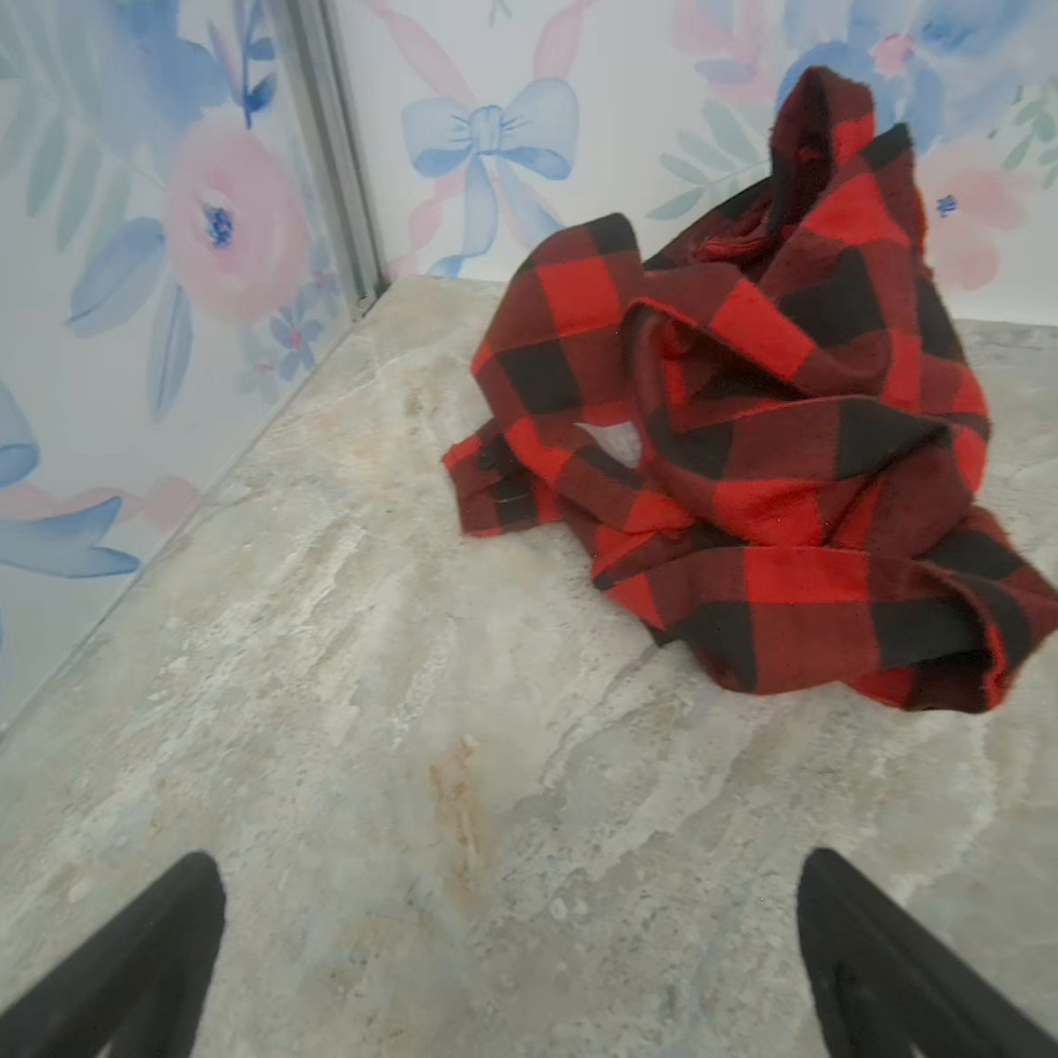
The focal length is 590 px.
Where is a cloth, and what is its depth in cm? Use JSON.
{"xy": [758, 439], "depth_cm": 23.0}
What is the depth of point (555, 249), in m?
0.31
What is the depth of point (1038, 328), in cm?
40.3
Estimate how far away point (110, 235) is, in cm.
32.9
